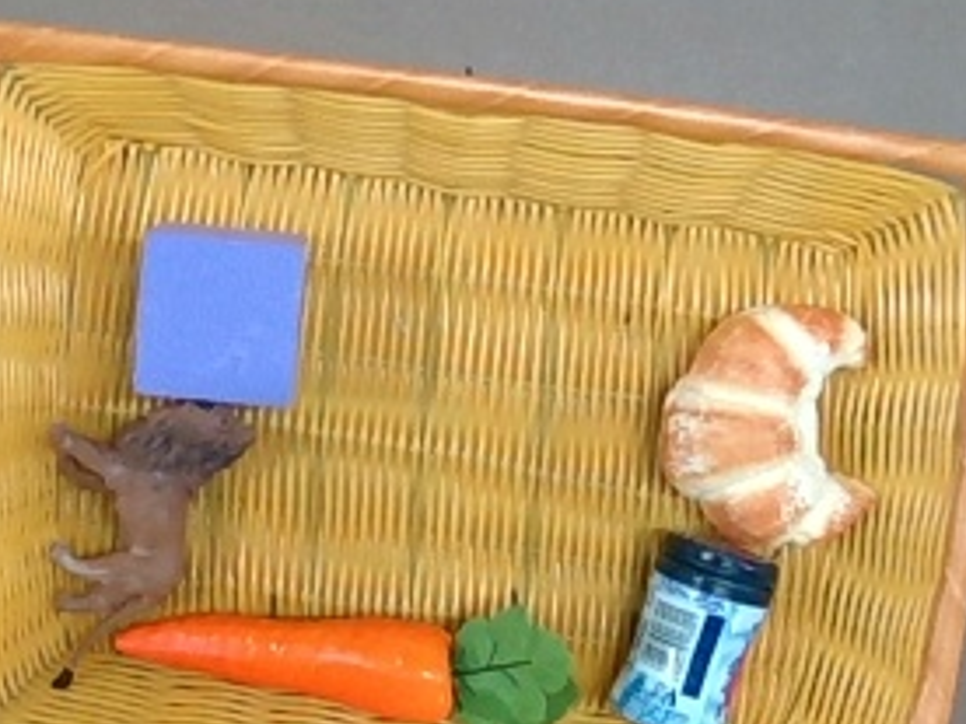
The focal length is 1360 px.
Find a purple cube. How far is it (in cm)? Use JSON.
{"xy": [222, 295], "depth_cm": 49.8}
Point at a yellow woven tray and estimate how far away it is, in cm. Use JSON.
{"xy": [526, 246], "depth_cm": 55.4}
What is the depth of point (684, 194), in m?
0.529
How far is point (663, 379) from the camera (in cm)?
55.9
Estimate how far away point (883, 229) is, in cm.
52.9
